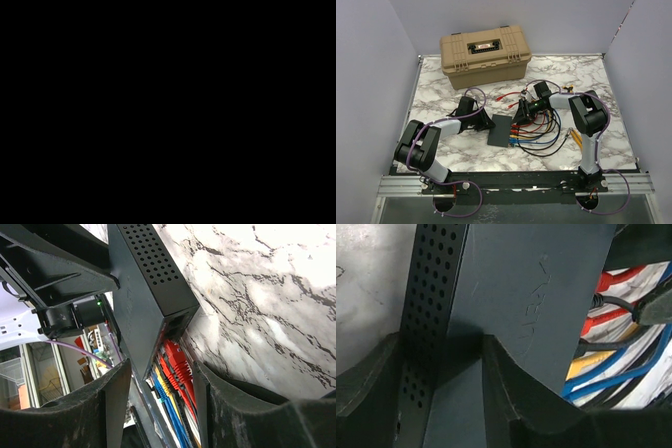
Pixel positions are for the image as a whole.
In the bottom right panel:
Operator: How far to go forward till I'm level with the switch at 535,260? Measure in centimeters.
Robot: 2.7 cm
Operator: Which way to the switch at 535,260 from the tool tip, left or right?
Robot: right
